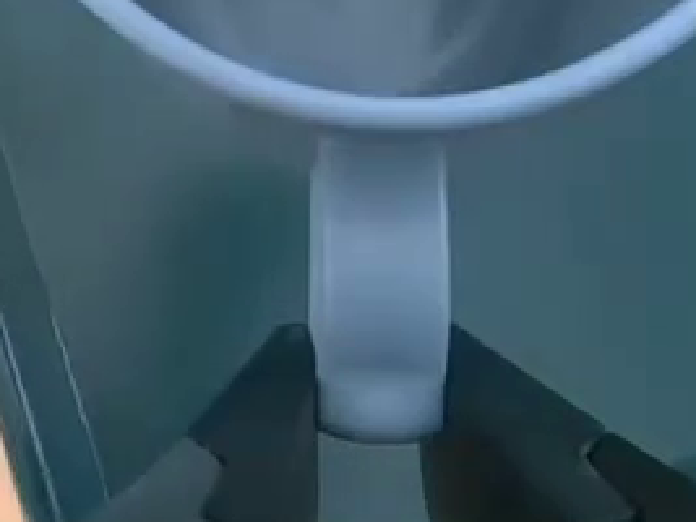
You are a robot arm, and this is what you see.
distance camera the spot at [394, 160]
88 mm.

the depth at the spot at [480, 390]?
83 mm.

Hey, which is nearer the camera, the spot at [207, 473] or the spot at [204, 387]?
The spot at [207, 473].

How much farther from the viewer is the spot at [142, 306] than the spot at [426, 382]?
171 mm.

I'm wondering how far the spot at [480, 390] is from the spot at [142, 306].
191 mm.

